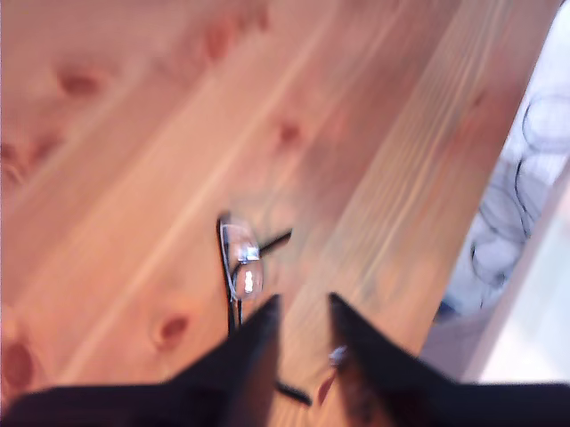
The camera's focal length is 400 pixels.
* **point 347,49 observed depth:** 330 millimetres
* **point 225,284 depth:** 257 millimetres
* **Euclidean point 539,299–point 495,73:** 191 millimetres
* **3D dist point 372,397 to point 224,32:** 307 millimetres
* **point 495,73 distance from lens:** 344 millimetres
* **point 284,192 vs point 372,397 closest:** point 372,397
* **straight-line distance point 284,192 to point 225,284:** 75 millimetres
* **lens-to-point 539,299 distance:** 278 millimetres
